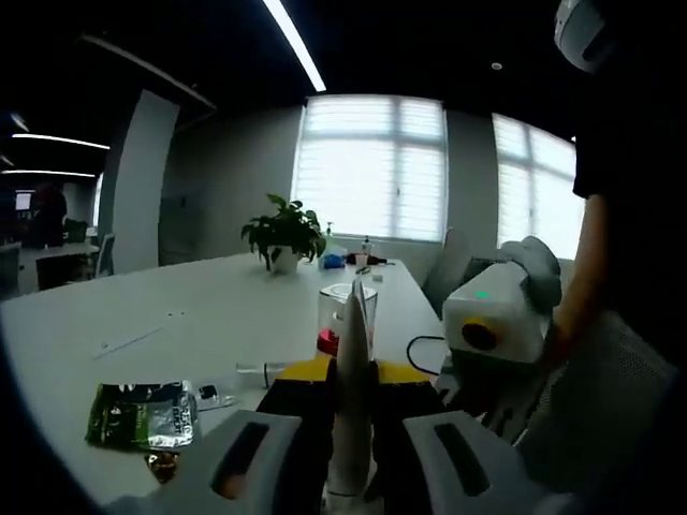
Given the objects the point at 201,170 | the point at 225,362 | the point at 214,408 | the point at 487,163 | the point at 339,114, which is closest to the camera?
the point at 214,408

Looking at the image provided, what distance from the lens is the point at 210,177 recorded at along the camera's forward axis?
8.683ft

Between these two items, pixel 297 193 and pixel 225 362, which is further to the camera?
pixel 297 193

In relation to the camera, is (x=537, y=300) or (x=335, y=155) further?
(x=335, y=155)

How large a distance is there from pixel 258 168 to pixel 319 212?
3.315ft

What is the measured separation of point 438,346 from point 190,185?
11.980ft

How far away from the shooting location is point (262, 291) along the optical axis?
69.9 centimetres

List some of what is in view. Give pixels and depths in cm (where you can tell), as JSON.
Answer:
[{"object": "white tube", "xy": [352, 397], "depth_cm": 9.0}, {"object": "potted plant", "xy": [284, 231], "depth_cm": 93.7}, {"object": "green packet", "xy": [140, 413]}]

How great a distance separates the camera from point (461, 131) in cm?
219.2

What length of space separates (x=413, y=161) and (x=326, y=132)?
3.622 ft

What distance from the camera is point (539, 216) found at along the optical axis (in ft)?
6.980

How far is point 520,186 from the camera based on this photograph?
213.8cm

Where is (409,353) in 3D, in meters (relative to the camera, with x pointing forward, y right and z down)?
(0.380, 0.113, 0.178)

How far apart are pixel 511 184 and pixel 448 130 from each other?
1.025 metres

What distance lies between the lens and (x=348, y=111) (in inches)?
94.85

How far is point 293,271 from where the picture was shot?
1034 mm

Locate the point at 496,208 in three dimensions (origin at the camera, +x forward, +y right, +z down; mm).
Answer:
(2215, 1749, -568)

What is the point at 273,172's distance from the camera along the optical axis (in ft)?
8.328
